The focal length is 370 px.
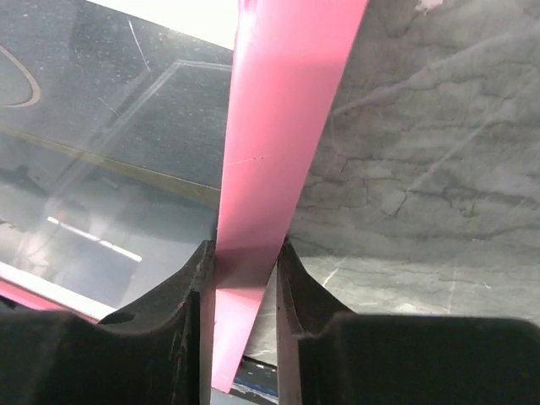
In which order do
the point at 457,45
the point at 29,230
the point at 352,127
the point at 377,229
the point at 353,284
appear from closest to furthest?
the point at 457,45 → the point at 352,127 → the point at 377,229 → the point at 353,284 → the point at 29,230

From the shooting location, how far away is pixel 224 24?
0.282 ft

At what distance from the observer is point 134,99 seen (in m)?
0.114

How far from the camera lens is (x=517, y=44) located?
7.1 centimetres

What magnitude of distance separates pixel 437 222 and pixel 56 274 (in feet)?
0.842

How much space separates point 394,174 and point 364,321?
0.078m

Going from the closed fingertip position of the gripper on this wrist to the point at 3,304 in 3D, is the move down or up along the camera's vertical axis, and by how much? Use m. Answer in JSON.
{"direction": "down", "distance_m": 0.093}

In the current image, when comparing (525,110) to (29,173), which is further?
(29,173)

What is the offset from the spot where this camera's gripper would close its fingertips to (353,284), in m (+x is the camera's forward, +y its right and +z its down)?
(0.004, 0.043, 0.016)

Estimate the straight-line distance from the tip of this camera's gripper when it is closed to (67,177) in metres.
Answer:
0.089

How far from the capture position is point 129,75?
108 millimetres

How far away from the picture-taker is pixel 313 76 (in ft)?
0.251

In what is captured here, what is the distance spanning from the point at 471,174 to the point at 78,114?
127 millimetres

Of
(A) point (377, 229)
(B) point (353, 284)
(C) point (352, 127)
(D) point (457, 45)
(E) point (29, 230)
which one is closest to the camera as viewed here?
(D) point (457, 45)

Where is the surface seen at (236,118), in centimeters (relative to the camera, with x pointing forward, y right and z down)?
(8.5, -0.8, -2.0)

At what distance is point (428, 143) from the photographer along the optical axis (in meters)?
0.093

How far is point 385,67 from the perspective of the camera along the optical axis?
3.24 inches

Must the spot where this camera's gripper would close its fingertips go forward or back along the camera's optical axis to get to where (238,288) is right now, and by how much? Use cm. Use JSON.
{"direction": "back", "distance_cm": 5.7}

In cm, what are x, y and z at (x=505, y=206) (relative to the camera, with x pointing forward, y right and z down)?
(10.0, 6.4, 0.1)

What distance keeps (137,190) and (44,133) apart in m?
0.042

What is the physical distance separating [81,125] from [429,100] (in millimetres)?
117

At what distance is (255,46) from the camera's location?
73 millimetres

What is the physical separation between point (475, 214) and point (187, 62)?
9.1 cm

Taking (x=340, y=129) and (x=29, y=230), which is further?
(x=29, y=230)

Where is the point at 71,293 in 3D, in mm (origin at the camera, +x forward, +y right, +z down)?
(279, -154, 70)

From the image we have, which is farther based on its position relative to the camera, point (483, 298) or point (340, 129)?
point (483, 298)

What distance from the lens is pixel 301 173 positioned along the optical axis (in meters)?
0.096
